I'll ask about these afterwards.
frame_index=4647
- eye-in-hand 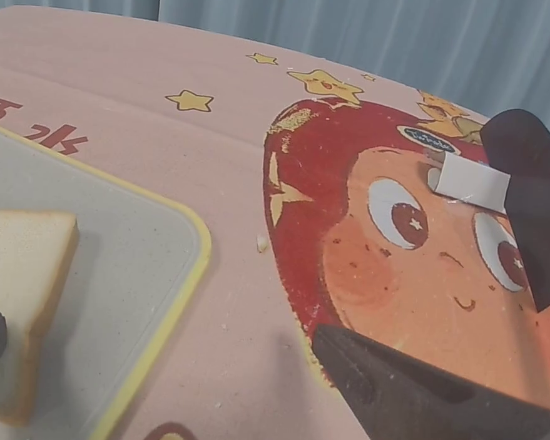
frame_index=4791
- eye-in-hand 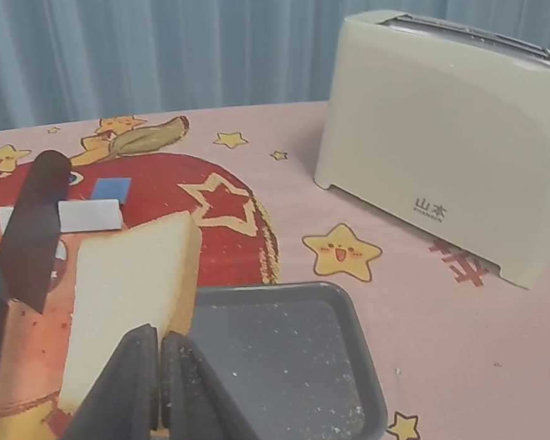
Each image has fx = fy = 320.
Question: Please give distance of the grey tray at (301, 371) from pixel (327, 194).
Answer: 17.9cm.

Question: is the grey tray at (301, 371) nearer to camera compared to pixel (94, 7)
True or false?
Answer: True.

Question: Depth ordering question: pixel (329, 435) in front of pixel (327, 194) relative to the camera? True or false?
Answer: True.

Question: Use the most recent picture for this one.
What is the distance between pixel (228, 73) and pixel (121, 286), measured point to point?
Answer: 91.9cm.

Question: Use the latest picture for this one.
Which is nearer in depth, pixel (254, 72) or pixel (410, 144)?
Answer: Pixel (410, 144).

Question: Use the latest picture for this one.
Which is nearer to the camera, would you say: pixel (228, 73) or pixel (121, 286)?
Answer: Pixel (121, 286).

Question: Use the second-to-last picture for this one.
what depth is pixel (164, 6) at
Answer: 75.0cm.

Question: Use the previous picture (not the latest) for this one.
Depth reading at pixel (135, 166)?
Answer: 16.2cm.

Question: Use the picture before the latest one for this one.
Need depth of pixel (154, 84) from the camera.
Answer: 23.8cm.

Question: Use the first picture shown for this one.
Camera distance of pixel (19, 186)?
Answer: 12.2cm.

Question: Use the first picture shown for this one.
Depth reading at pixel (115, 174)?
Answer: 15.3cm.

